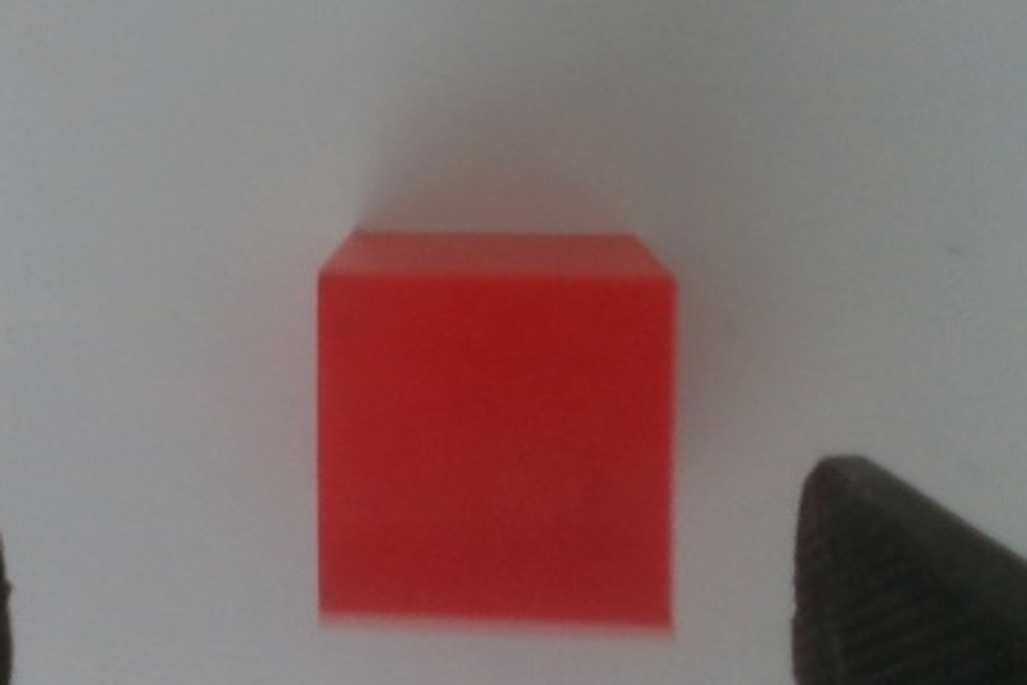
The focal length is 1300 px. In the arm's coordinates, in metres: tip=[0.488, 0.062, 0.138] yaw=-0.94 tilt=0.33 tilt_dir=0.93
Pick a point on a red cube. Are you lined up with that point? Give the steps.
Red cube: at (497, 428)
Where the gripper would land: (452, 432)
Offset right in the image ≈ 0.006 m
Offset up in the image ≈ 0.001 m
Image right, in the arm's axes = (cos(yaw), sin(yaw)) = (cos(-0.94), sin(-0.94)) = (0.590, -0.808)
Image up, in the arm's axes = (-sin(yaw), cos(yaw)) = (0.808, 0.590)
Move = offset right * image right + offset up * image up = 0.006 * (0.590, -0.808) + 0.001 * (0.808, 0.590) = (0.004, -0.004) m
Goal = tip + move = (0.488, 0.062) + (0.004, -0.004) = (0.492, 0.058) m
Length of the move = sqrt(0.004^2 + (-0.004)^2) = 0.006 m
Lined up (within 0.02 m)? 0.006 < 0.02, so yes
